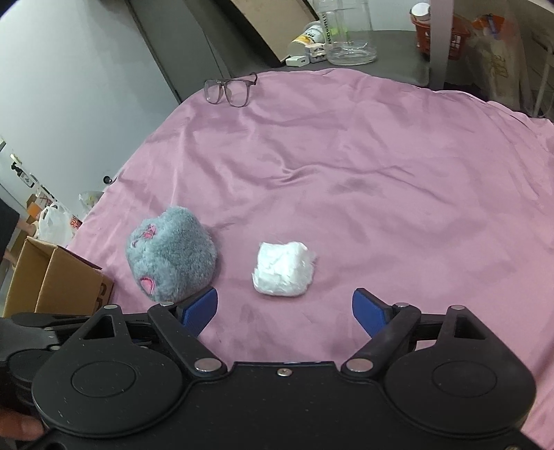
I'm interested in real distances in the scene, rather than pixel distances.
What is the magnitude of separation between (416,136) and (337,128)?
9.6 cm

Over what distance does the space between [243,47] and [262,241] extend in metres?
0.56

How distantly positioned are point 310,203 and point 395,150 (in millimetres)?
113

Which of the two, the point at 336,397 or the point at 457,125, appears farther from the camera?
the point at 457,125

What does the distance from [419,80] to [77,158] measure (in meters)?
1.45

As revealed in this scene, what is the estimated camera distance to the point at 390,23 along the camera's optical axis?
576 mm

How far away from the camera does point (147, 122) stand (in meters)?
1.27

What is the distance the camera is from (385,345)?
0.07 metres

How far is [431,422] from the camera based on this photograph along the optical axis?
0.03 metres

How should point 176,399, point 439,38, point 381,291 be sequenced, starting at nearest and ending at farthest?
point 176,399 < point 381,291 < point 439,38

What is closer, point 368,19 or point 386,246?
point 386,246

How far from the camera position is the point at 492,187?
192mm

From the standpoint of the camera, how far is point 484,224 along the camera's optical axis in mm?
178

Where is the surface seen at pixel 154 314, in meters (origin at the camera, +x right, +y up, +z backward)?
(-0.046, -0.031, -0.080)

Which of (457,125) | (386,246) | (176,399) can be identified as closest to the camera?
(176,399)

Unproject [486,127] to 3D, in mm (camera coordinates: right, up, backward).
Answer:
(245, 123, -224)

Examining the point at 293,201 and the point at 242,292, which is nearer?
the point at 242,292

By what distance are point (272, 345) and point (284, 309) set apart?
0.03 metres

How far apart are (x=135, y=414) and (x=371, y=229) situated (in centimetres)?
21.2

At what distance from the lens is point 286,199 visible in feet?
0.85

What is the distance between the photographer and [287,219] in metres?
0.25

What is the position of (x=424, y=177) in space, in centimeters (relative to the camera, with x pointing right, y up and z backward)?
(13.8, 5.0, -22.5)

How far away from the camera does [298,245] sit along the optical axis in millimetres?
198
